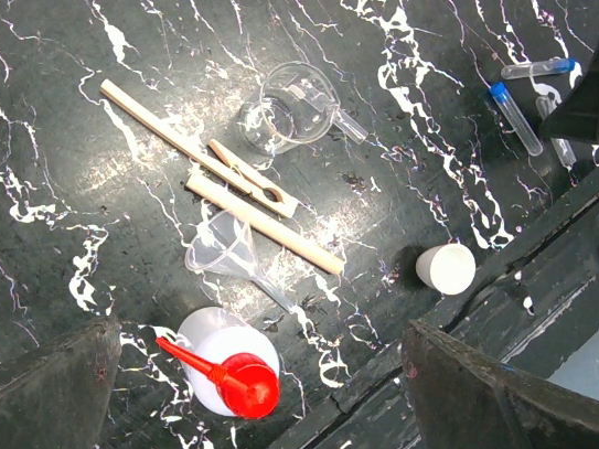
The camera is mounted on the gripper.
Would a small pan to the left move the cup closer to the edge of the picture?
=> Yes
Would the cup survive a crop that discards everything to the right of the gripper?
=> No
If the gripper ignored the item closer to the image's bottom edge, which of the white squeeze bottle at (231, 364) or the cup would it pick?
=> The cup
